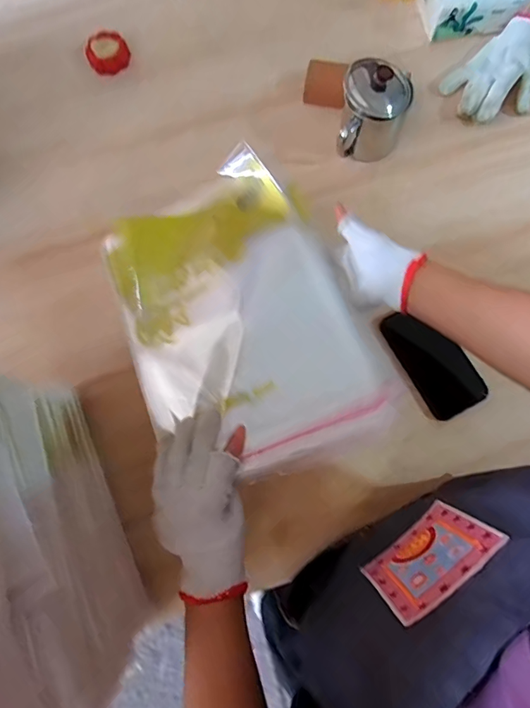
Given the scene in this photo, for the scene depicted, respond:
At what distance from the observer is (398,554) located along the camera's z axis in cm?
31.0

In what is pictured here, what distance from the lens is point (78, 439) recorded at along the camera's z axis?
49.7cm

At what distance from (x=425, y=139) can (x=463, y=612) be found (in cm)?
62.1

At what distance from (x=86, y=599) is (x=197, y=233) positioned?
1.231ft

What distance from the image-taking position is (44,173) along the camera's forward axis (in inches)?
24.76

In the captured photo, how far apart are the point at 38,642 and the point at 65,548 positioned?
8.7 centimetres

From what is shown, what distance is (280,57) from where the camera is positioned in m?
0.697

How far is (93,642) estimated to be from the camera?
1.182 ft

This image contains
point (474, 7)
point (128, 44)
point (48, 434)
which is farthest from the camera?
point (128, 44)

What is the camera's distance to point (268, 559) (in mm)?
531

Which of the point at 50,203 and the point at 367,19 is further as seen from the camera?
the point at 367,19

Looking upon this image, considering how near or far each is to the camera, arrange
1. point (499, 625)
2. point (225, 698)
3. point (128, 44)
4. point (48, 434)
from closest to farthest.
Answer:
point (499, 625), point (225, 698), point (48, 434), point (128, 44)

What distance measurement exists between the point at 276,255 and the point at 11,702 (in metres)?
0.425

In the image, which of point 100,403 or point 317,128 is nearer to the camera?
point 100,403

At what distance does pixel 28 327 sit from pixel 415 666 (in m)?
0.577

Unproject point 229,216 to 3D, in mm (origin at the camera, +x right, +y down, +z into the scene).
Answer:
(-40, -155, 485)

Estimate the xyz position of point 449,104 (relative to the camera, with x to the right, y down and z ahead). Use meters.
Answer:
(0.275, -0.371, 0.642)

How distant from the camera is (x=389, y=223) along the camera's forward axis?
633mm

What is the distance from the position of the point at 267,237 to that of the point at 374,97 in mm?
263

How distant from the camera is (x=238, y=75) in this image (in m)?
0.686

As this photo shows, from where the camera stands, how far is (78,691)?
31.0 cm

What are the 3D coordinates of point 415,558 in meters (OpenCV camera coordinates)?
(0.102, 0.139, 0.292)

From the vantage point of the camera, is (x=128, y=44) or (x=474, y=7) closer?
(x=474, y=7)
